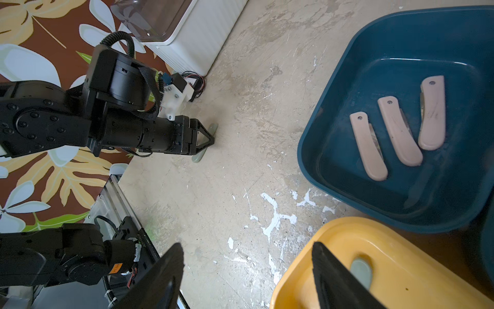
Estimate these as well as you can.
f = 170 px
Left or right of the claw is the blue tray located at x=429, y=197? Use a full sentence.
Horizontally, the blue tray located at x=429, y=197 is offset from the gripper to the right.

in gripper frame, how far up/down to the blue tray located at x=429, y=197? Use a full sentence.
In the gripper's own frame, the vertical correction needed to align with the blue tray located at x=429, y=197 is 44 mm down.

